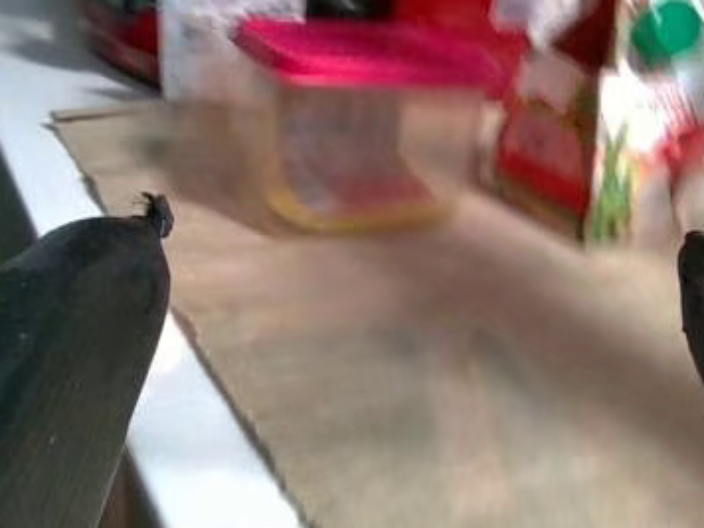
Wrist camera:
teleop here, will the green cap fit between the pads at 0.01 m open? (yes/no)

No.

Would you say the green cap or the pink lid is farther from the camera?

The green cap.

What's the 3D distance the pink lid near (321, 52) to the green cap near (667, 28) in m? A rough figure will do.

0.14 m.

